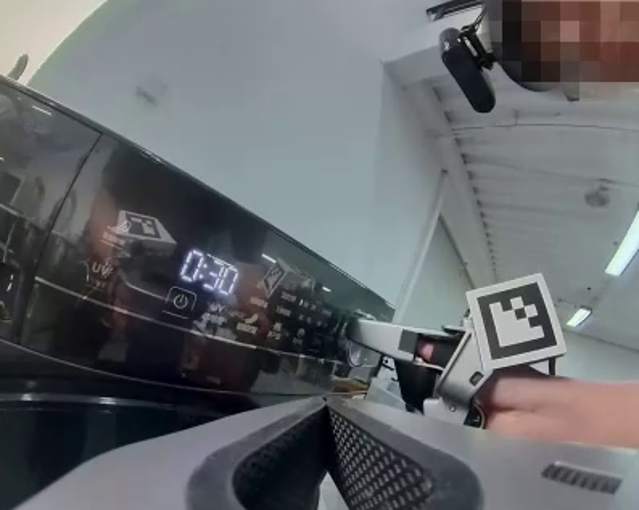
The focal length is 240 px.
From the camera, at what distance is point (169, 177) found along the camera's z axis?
133 millimetres

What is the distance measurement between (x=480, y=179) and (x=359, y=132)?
1711mm

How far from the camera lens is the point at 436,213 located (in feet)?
6.81

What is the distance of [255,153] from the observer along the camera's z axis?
95.2cm

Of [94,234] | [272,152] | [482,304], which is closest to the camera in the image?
[94,234]

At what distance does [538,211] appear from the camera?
2100 mm

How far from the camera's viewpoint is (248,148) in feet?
3.05

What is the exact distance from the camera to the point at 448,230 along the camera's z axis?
278.7 centimetres

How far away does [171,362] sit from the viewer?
13.4cm

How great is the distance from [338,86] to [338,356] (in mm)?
1385

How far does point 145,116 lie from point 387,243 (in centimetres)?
148.1

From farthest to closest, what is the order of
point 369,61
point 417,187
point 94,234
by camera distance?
point 417,187 > point 369,61 > point 94,234

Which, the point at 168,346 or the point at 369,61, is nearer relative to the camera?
the point at 168,346

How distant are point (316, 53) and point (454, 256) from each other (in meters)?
2.90

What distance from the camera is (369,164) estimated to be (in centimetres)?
141.6

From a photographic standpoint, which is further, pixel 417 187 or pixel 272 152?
pixel 417 187

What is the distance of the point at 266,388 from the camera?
18.4 centimetres

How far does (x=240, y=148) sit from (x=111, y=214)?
2.992ft

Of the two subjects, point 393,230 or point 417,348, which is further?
point 393,230

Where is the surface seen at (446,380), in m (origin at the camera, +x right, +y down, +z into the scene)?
(0.101, 0.098, 0.164)

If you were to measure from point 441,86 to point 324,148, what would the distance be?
128.3 centimetres

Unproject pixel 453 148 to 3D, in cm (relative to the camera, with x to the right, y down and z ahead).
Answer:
(120.9, -99.0, 199.3)

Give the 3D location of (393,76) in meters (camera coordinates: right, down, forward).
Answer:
(0.504, -1.244, 1.464)
